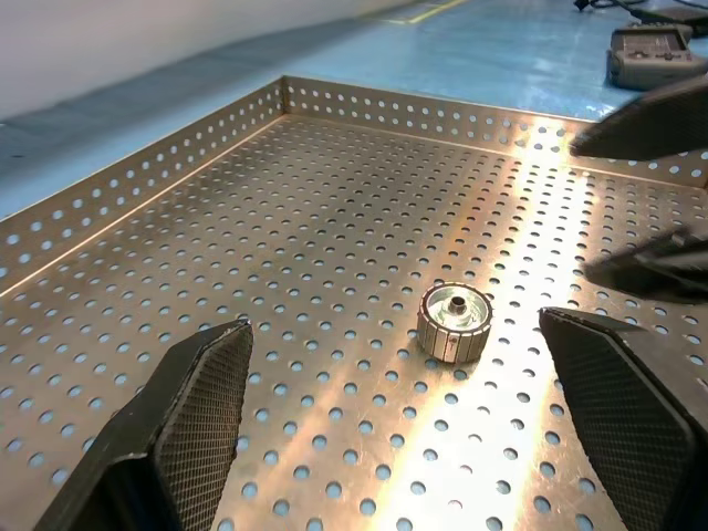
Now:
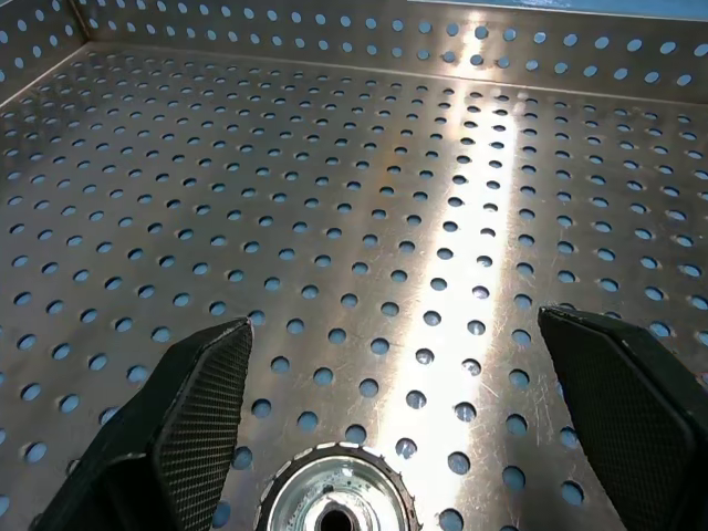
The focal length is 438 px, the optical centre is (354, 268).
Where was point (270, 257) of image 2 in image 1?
[403, 245]
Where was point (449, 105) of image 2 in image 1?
[524, 173]
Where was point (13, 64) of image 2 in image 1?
[233, 122]
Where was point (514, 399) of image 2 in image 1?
hidden
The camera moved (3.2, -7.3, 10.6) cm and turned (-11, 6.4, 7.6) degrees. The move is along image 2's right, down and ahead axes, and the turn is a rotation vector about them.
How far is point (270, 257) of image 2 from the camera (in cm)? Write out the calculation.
Match in image 1: (403, 245)
Lens distortion: small
Corrected for the turn = (403, 245) rotated by (11, -6.4, -7.6) degrees = (345, 156)
Shift in y = 156 - 257 = -101 px
Pixels from centre = 156 - 268 = -112 px
Depth = (focal length * move down - pixels from centre * move ahead) / shift = (438 * (-7.3) - (-112) * 10.6) / (-101) = (-3197.4 - (-1187.2)) / (-101) = -2010.2 / (-101) = 19.9 cm
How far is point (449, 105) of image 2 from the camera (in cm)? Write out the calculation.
Match in image 1: (524, 173)
Lens distortion: small
Corrected for the turn = (524, 173) rotated by (11, -6.4, -7.6) degrees = (459, 66)
Shift in y = 66 - 105 = -39 px
Pixels from centre = 66 - 268 = -202 px
Depth = (focal length * move down - pixels from centre * move ahead) / shift = (438 * (-7.3) - (-202) * 10.6) / (-39) = (-3197.4 - (-2141.2)) / (-39) = -1056.2 / (-39) = 27.1 cm
